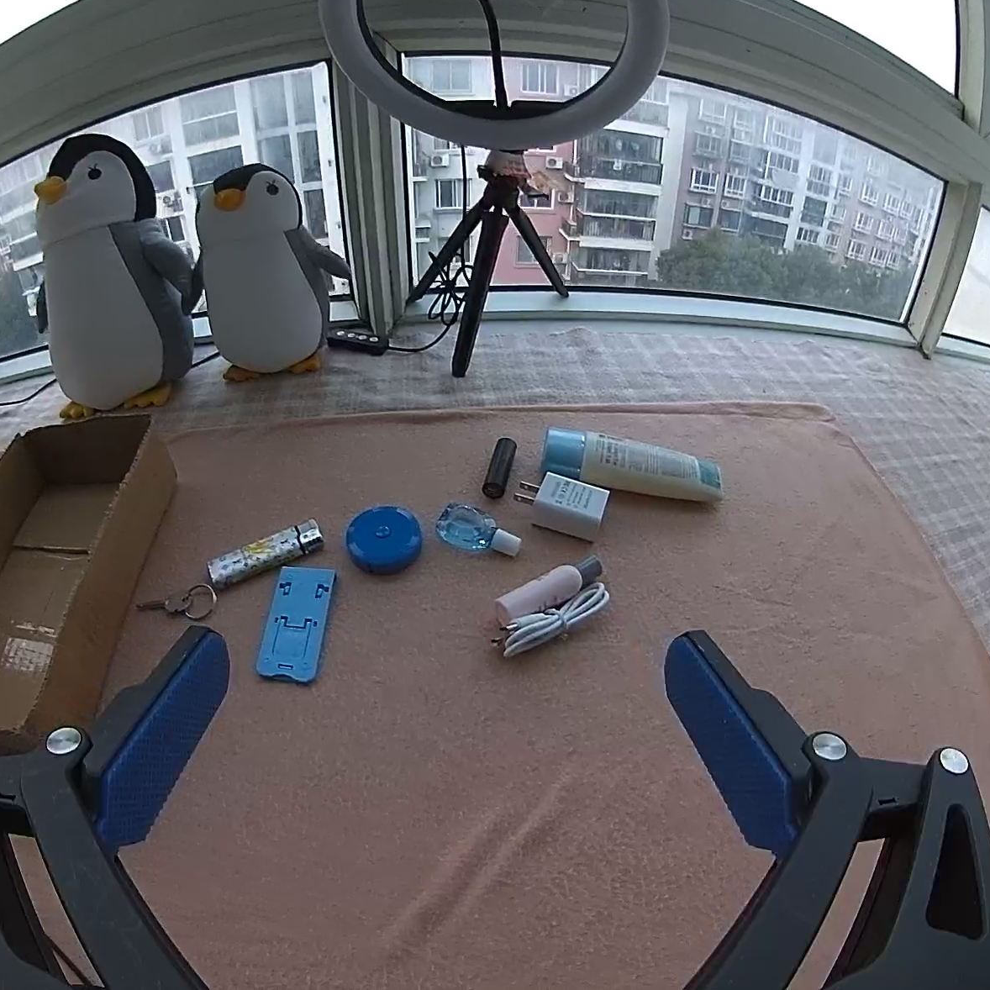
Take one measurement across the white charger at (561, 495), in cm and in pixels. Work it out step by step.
True size ≈ 3.8 cm
Opposite edges: (550, 530), (567, 477)
Apparent size = sqrt((567 - 550)^2 + (530 - 477)^2) = 56 px
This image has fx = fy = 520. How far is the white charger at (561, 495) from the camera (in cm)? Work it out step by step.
Distance = focal length * true size / apparent size = 520 * 3.8 / 56 = 35.3 cm
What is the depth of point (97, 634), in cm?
25.8
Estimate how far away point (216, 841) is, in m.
0.200
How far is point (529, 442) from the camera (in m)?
0.420
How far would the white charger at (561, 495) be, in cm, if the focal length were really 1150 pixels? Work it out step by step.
Distance = focal length * true size / apparent size = 1150 * 3.8 / 56 = 78.0 cm
